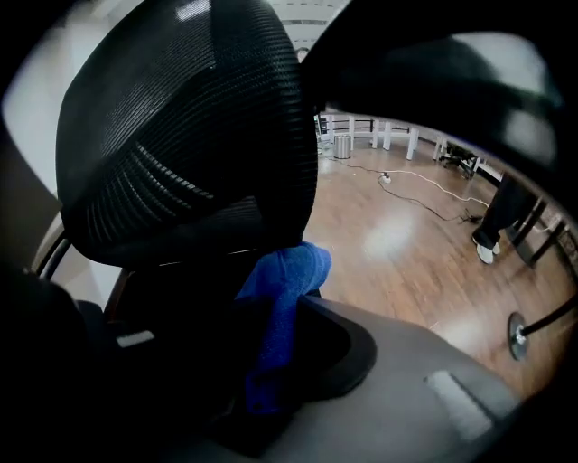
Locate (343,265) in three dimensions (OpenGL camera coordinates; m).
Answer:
(0.289, -0.185, -0.651)

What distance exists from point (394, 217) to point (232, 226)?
1.048 meters

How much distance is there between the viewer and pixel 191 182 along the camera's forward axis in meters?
0.095

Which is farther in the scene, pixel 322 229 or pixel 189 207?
pixel 322 229

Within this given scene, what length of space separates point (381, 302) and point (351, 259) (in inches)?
9.88

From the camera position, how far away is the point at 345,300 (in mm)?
530

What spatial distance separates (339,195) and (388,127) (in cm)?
190.0

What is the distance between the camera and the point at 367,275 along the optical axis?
58.8cm

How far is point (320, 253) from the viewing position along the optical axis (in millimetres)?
134

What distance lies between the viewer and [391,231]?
2.395ft

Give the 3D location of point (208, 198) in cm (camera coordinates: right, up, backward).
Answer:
(-6.7, 2.6, -10.7)

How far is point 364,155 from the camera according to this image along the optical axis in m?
1.692

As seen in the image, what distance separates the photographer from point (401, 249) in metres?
0.637

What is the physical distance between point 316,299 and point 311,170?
0.298 feet

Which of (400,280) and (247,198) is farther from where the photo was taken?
(400,280)

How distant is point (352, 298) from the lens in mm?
528

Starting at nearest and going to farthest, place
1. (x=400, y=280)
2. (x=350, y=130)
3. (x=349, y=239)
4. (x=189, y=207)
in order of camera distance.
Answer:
(x=189, y=207)
(x=400, y=280)
(x=349, y=239)
(x=350, y=130)

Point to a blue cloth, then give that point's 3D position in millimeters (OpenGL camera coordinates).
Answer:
(282, 298), at (-3, -53, -97)
